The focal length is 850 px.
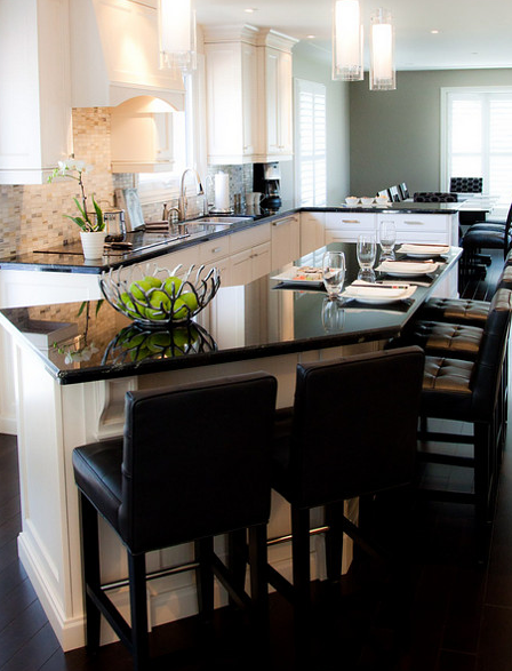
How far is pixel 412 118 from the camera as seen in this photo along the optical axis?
41.6ft

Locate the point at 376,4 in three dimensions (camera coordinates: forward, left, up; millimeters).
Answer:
(5952, -857, 2359)

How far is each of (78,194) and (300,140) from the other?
499cm

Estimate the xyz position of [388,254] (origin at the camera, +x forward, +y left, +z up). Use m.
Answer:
(3.98, -0.62, 0.38)

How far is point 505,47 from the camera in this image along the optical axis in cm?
922

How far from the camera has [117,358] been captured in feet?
7.79

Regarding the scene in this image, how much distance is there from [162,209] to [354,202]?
6.40 feet

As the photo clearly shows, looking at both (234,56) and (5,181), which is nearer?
(5,181)

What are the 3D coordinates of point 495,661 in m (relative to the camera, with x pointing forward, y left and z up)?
(2.53, -0.71, -0.96)

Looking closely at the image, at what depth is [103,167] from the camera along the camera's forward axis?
17.7 ft

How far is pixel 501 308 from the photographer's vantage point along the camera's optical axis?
302cm

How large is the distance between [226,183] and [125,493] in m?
5.26

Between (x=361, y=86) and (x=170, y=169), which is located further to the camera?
(x=361, y=86)

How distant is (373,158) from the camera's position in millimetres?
12873

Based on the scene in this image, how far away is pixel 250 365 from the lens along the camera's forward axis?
2.68 meters

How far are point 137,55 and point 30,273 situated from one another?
1.53 metres

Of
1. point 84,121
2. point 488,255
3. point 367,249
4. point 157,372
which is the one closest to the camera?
point 157,372

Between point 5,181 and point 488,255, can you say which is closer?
point 5,181

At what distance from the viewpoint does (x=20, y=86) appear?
4406 mm

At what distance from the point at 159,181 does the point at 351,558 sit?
4.08 meters

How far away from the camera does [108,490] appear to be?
224cm

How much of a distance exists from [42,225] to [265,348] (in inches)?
111

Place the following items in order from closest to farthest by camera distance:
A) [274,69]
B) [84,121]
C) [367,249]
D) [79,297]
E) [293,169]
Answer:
[367,249] → [79,297] → [84,121] → [274,69] → [293,169]
